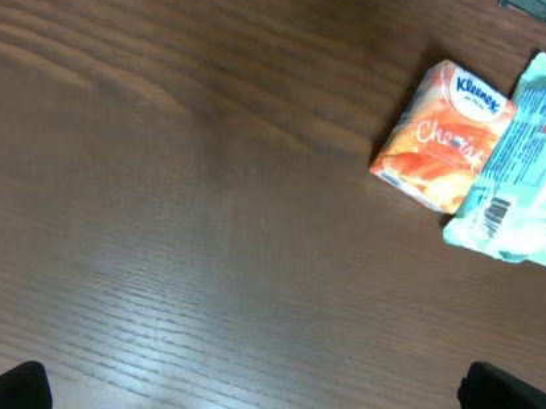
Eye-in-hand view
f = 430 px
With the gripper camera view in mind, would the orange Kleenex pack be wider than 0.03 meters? yes
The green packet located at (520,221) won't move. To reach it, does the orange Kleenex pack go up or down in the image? down
